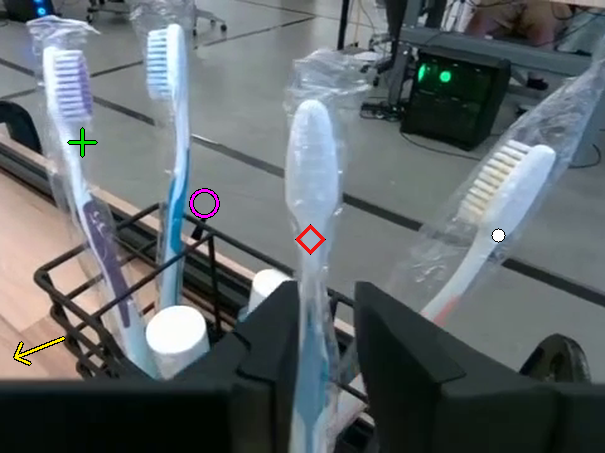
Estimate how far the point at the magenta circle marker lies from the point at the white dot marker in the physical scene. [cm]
178.2 centimetres.
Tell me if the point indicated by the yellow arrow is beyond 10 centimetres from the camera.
Yep.
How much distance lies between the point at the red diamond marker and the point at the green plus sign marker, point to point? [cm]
12.2 centimetres.
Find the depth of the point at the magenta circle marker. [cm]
184.0 centimetres.
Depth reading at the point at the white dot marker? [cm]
13.4 centimetres.
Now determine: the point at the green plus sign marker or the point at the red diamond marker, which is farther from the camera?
The point at the green plus sign marker.
